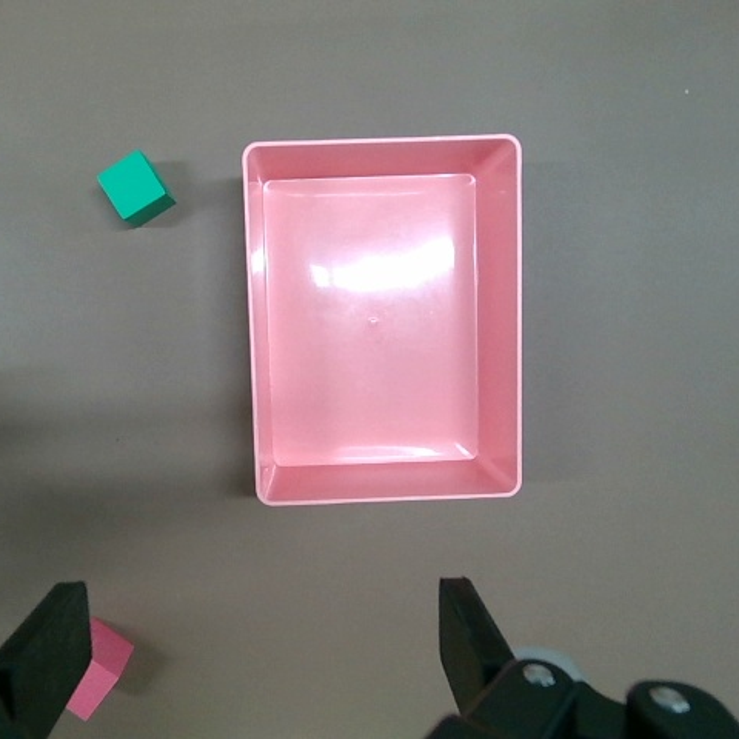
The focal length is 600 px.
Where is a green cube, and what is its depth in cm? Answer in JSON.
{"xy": [137, 193], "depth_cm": 56.5}
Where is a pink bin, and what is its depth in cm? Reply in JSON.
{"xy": [384, 245], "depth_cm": 61.3}
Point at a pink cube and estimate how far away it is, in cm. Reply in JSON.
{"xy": [110, 650], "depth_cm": 64.0}
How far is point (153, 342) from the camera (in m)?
0.625
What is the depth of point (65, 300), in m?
0.621
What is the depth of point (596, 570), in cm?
64.8
